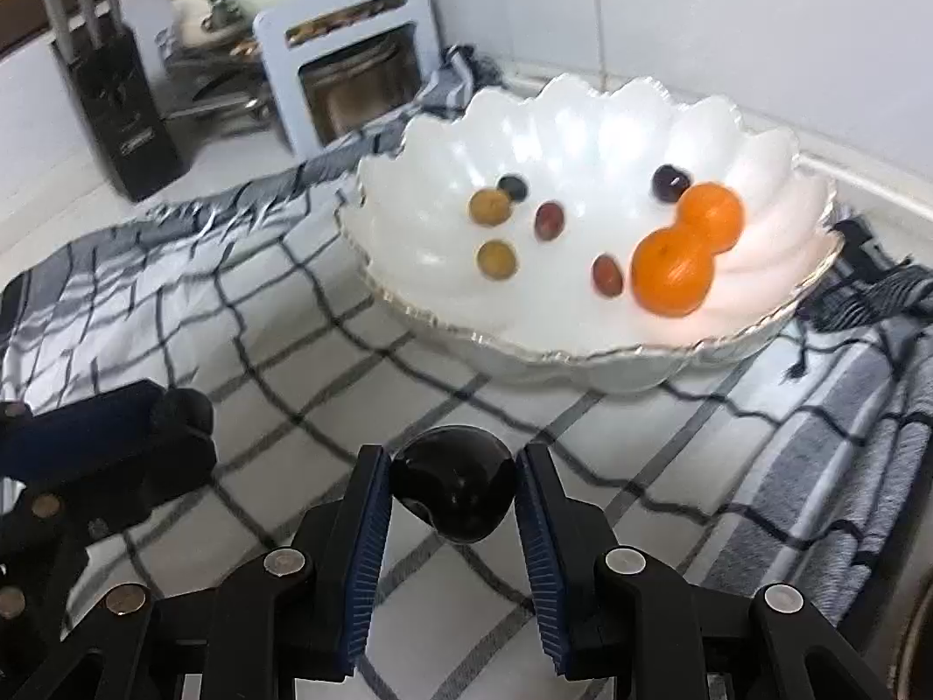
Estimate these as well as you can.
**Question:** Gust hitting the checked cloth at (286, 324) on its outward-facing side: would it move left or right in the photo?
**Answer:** right

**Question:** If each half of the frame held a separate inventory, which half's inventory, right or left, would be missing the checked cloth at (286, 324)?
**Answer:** right

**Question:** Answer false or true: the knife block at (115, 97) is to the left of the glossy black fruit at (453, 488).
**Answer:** true

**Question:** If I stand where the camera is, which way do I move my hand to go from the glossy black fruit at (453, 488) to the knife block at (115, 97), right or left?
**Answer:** left

